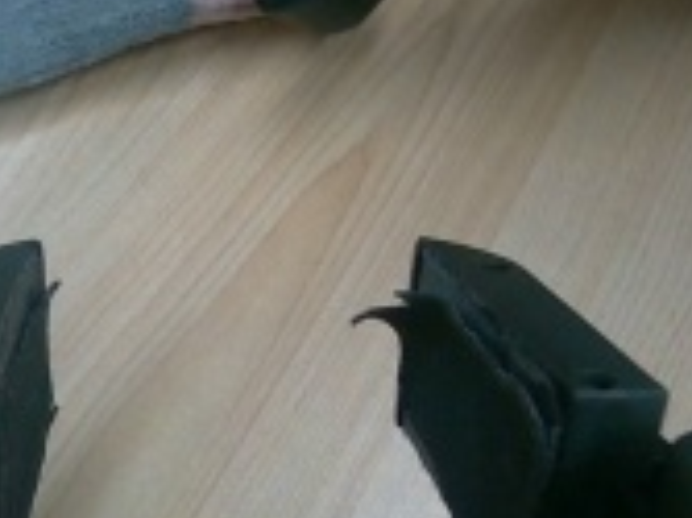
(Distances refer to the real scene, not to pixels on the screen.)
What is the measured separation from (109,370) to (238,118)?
75mm

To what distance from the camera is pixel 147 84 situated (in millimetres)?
223

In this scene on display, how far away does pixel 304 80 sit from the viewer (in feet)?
0.780

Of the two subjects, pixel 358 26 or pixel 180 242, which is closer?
pixel 180 242

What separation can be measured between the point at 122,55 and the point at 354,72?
6.1 cm

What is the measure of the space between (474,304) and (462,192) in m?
0.141

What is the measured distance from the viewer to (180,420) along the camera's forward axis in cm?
18.7

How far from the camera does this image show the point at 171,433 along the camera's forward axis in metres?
0.185

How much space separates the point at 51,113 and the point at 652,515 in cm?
17.1

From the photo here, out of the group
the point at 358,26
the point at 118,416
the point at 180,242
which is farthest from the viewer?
the point at 358,26

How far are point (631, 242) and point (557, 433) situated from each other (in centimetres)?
17.4

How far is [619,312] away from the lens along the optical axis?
235mm

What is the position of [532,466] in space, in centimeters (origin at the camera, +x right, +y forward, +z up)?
(1.6, 8.3, -1.8)

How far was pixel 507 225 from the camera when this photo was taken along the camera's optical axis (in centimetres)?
23.6

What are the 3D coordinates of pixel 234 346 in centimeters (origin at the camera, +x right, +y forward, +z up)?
(-2.5, 19.8, -1.9)

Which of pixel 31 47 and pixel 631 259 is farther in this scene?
pixel 631 259

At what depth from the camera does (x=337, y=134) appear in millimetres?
233

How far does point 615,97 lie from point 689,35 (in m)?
0.038

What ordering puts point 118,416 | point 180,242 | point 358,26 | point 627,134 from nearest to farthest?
point 118,416 < point 180,242 < point 358,26 < point 627,134

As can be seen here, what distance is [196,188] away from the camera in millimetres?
214

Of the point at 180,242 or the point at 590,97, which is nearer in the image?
the point at 180,242

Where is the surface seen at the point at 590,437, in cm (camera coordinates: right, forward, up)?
(2.0, 8.1, -1.5)

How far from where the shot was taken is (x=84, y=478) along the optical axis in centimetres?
17.5
